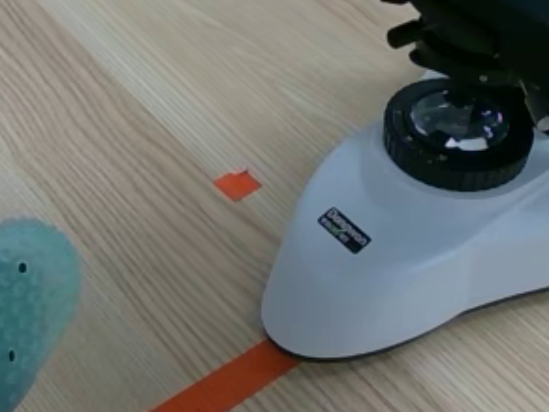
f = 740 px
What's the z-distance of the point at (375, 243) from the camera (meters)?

The camera is separated from the point at (375, 243) by 0.293 m.

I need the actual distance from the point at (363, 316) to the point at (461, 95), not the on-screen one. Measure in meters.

The straight-line distance between the point at (363, 316) and the point at (461, 95) is 0.106 m.

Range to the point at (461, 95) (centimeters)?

In camera coordinates, the point at (461, 95) has a depth of 31.7 cm.

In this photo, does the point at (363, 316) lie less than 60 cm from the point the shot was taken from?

yes

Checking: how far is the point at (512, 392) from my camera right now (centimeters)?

Seen from the camera, the point at (512, 392) lies at a depth of 30.7 cm.

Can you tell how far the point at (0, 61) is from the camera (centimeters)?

In this image, the depth of the point at (0, 61) is roughly 47.9 cm.

